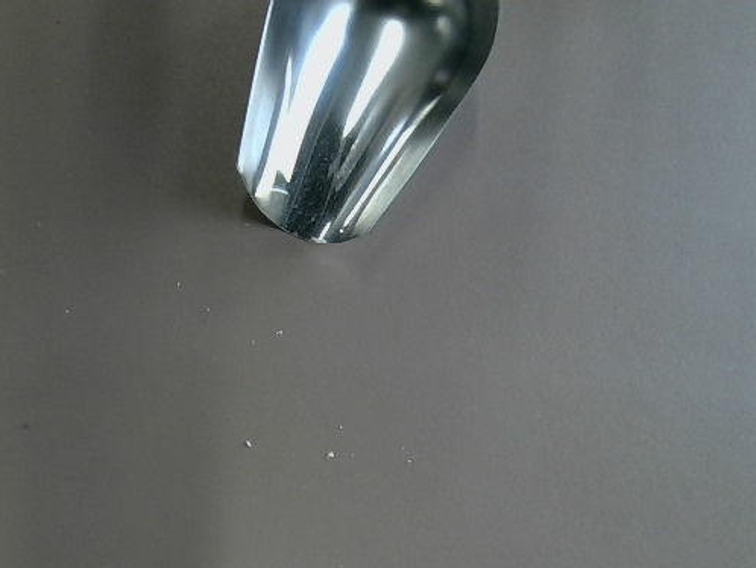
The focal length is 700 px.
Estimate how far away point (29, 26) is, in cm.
33.5
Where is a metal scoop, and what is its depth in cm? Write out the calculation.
Pixel: (355, 105)
Edge pixels: (251, 90), (443, 128)
Size in the image = sqrt((443 - 251)^2 + (128 - 90)^2) = 196 px
Actual size: about 8.6 cm
Distance from the camera = focal length * actual size / size in the image = 700 * 8.6 / 196 = 30.7 cm
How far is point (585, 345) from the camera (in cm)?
34.0
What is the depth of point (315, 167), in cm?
32.0
